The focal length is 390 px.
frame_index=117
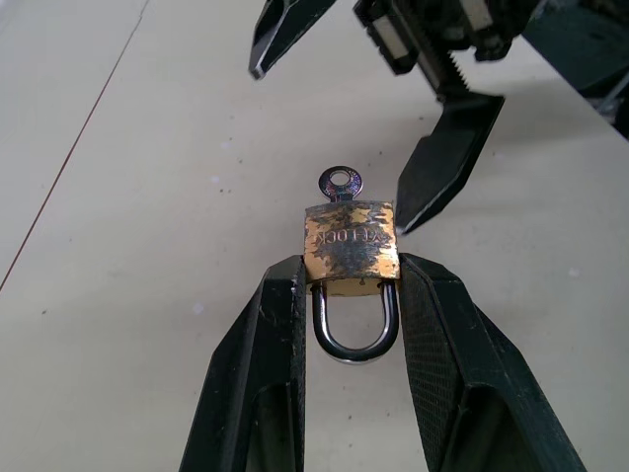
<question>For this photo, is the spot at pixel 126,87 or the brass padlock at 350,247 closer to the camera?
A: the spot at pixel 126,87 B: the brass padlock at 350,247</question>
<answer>B</answer>
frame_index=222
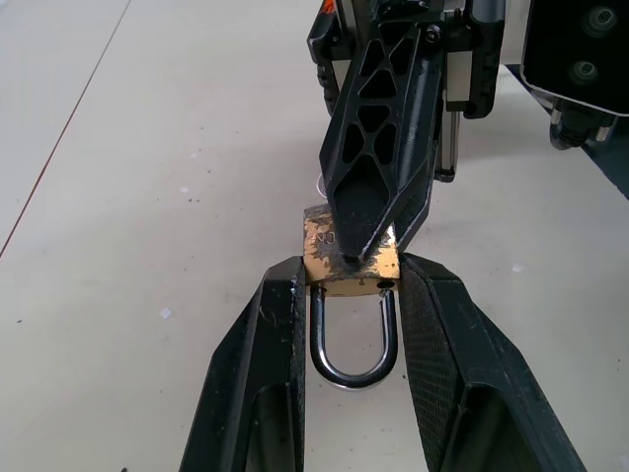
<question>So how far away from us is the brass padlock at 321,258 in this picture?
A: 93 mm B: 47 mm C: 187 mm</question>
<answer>A</answer>
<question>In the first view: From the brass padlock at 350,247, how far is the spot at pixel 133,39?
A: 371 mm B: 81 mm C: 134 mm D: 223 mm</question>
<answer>A</answer>
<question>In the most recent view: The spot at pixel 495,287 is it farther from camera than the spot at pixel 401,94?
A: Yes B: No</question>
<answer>A</answer>
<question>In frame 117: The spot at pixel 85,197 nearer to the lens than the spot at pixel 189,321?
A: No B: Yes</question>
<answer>A</answer>
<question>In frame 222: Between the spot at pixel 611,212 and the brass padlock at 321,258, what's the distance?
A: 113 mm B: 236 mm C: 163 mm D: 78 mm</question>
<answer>B</answer>
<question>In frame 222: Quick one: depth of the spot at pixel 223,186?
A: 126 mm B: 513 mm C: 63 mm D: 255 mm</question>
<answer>D</answer>
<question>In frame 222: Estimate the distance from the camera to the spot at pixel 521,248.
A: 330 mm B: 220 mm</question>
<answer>B</answer>
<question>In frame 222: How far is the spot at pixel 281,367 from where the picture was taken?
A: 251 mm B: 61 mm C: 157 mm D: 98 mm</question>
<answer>B</answer>
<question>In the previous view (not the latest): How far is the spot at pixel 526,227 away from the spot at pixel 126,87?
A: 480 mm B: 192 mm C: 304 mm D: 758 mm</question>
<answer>C</answer>
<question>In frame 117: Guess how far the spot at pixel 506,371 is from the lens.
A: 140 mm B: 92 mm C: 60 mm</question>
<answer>C</answer>
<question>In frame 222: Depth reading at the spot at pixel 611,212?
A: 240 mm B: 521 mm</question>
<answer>A</answer>
